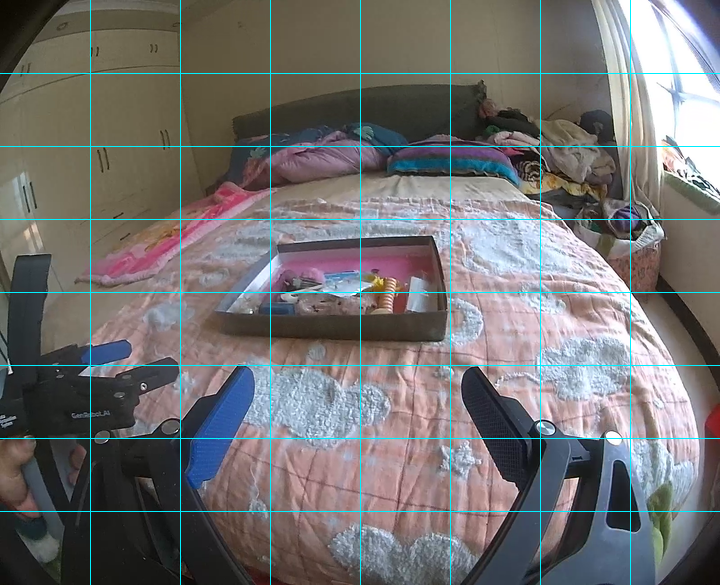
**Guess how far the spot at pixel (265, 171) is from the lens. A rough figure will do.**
133 cm.

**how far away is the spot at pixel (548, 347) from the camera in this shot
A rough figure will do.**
26 cm.

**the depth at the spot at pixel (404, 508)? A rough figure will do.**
16 cm.

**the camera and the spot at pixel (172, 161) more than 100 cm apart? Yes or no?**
Yes.

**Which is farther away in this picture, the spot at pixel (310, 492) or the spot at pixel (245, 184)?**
The spot at pixel (245, 184).

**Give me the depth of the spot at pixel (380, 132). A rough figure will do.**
128 cm.

